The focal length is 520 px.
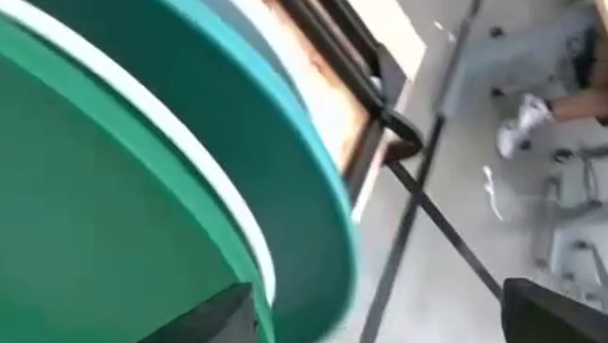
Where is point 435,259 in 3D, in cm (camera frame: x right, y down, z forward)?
(58.8, 39.3, 222.5)

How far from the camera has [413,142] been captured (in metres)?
0.618

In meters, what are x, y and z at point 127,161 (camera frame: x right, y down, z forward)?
(-0.042, -0.002, 0.124)

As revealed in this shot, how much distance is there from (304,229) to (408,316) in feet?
6.542

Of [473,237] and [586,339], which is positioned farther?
[473,237]

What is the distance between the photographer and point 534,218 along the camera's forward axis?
2.940 metres

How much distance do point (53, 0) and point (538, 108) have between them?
108.17 inches

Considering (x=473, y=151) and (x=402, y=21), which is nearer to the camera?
(x=402, y=21)

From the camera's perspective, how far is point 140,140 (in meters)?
0.125

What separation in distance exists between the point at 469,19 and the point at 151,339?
2.907 m

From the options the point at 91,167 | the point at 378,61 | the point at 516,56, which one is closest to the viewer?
the point at 91,167

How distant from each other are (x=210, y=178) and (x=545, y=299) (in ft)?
0.281

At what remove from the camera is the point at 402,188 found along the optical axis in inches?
83.70

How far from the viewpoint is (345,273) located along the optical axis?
0.175 m

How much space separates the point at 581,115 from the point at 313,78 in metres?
2.373

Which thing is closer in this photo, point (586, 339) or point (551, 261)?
point (586, 339)

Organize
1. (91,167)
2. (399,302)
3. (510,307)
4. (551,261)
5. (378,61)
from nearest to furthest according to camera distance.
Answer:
1. (510,307)
2. (91,167)
3. (378,61)
4. (399,302)
5. (551,261)

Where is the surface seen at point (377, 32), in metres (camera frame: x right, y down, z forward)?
(0.094, -0.176, 0.658)

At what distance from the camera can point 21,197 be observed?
0.464 feet

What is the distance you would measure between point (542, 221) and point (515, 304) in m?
3.263

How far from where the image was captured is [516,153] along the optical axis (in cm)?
292.1

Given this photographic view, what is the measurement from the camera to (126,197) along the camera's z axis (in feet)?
0.430

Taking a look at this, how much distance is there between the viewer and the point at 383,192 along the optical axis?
80.15 inches
